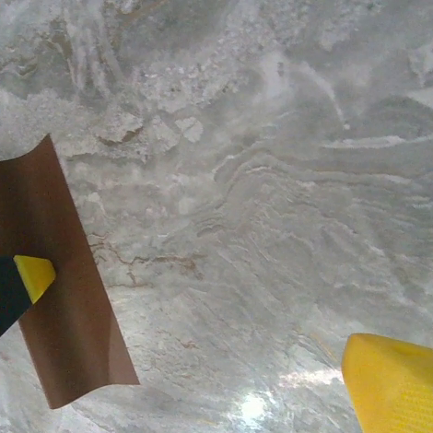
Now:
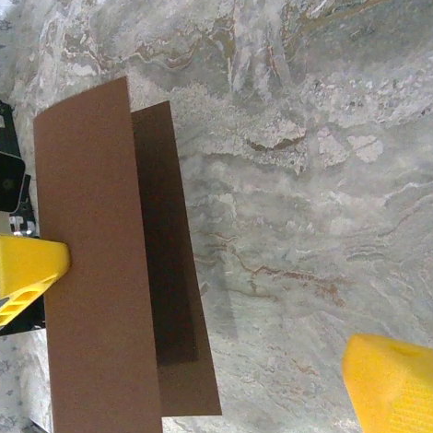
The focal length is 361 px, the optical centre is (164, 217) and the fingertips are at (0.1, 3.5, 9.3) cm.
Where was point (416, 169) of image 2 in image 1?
[230, 142]
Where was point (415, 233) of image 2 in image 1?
[240, 200]
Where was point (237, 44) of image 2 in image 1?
[72, 45]
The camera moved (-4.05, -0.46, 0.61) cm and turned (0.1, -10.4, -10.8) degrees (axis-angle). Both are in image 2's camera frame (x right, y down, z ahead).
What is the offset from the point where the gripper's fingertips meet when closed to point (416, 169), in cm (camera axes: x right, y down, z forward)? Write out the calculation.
Match in image 1: (230, 142)
Lens distortion: small
Corrected for the turn = (230, 142) rotated by (-0.1, 10.4, 10.8) degrees = (314, 159)
Parallax in x = 314 - 416 = -102 px
Pixels from centre = 314 - 164 = 150 px
Depth = (focal length * move right - pixels from centre * move ahead) / parallax = (361 * (-4.05) - 150 * 0.61) / (-102) = (-1462.05 - 91.5) / (-102) = -1553.55 / (-102) = 15.2 cm
Right of the camera: about 10.8 cm
Down from the camera: about -2.0 cm
From the fingertips = (right, down, depth) - fingertips = (10.8, -2.0, 15.2) - (0.1, 3.5, 9.3) = (10.7, -5.5, 5.9) cm
Between the fingers? no
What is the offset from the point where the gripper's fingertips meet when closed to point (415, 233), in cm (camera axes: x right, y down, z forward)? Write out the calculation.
Match in image 1: (240, 200)
Lens distortion: small
Corrected for the turn = (240, 200) rotated by (-0.1, 10.4, 10.8) degrees = (314, 221)
Parallax in x = 314 - 415 = -101 px
Pixels from centre = 314 - 164 = 150 px
Depth = (focal length * move right - pixels from centre * move ahead) / parallax = (361 * (-4.05) - 150 * 0.61) / (-101) = (-1462.05 - 91.5) / (-101) = -1553.55 / (-101) = 15.4 cm
Right of the camera: about 10.9 cm
Down from the camera: about 0.7 cm
From the fingertips = (right, down, depth) - fingertips = (10.9, 0.7, 15.4) - (0.1, 3.5, 9.3) = (10.8, -2.8, 6.1) cm
Between the fingers? no
